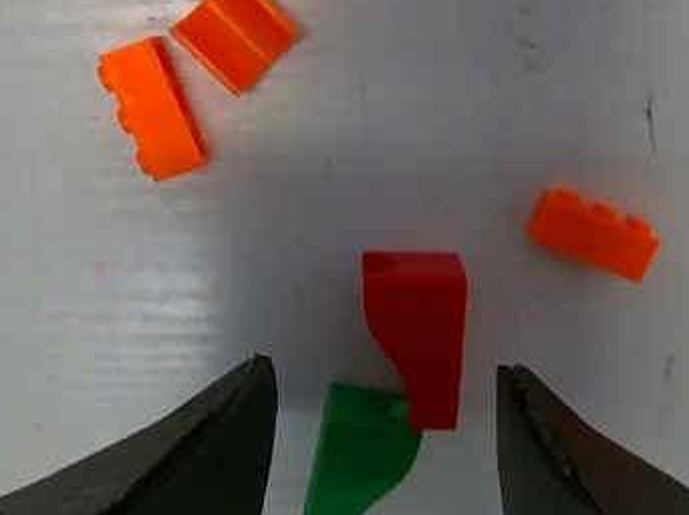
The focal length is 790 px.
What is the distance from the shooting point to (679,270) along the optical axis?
0.157 m

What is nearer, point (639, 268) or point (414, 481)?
point (639, 268)

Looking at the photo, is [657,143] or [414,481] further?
[414,481]

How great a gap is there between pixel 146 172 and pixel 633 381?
10.9cm

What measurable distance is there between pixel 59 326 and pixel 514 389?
0.307ft

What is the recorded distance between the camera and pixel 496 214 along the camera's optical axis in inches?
6.08

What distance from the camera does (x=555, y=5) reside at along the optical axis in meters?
0.142

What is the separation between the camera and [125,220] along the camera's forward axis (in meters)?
0.157

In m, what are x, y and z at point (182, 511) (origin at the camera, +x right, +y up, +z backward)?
(-0.019, -0.030, -0.094)

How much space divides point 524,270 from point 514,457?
0.154ft

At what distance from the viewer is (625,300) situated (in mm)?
160

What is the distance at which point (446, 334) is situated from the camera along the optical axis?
0.146 metres

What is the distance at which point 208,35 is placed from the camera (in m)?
0.140

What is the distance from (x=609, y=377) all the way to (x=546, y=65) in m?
0.068

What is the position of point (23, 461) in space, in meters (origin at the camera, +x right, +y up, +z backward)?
(-0.069, -0.044, -0.174)

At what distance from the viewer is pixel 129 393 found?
16.8 centimetres

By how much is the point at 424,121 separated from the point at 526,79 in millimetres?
21

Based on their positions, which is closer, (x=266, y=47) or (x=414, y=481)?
(x=266, y=47)

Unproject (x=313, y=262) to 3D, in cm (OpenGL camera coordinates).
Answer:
(-0.6, -0.1, -15.8)

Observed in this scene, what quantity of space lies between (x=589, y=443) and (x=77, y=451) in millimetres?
116

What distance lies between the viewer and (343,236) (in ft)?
0.514
